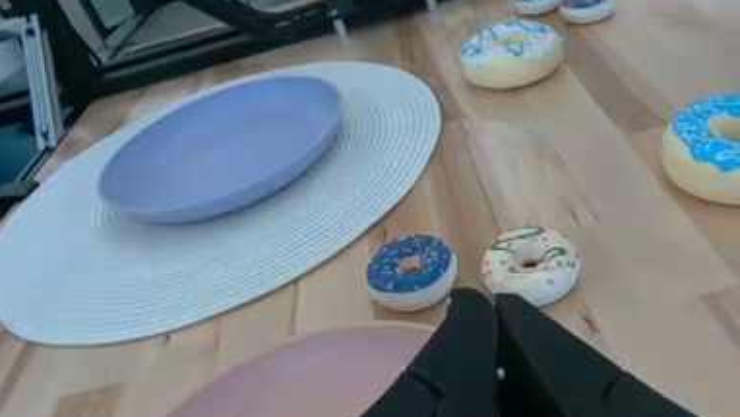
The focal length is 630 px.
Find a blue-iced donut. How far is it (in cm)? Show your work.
Pixel: (411, 274)
Edges: (369, 273), (456, 273)
Size in pixels = 456 - 369 = 87 px
True size ~ 4.6 cm
Distance = focal length * true size / size in pixels = 630 * 4.6 / 87 = 33.3 cm
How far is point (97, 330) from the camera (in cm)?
36.9
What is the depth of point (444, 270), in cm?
32.0
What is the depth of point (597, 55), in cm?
51.4
